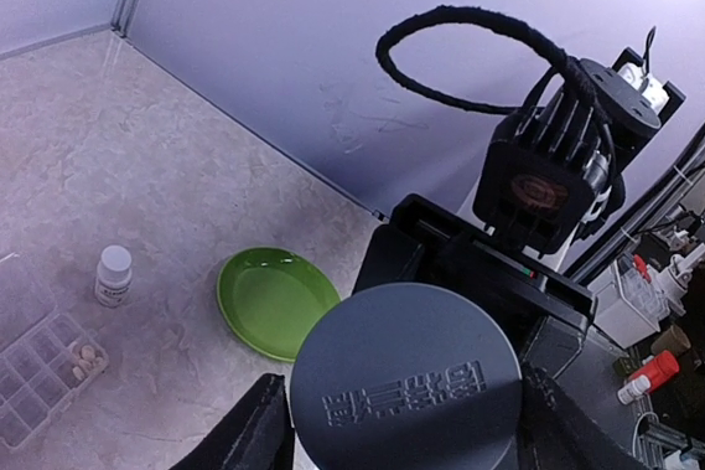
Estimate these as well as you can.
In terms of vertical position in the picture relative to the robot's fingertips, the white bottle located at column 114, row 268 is further up.
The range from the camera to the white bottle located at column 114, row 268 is 0.318 m.
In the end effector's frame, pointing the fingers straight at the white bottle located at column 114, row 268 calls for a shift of 0.245 m left and 0.125 m down.
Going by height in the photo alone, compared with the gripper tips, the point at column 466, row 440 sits lower.
